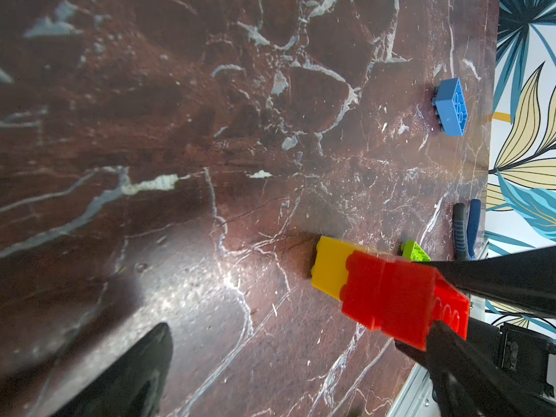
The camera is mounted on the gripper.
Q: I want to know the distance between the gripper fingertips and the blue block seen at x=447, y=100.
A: Estimated at 30.2 centimetres.
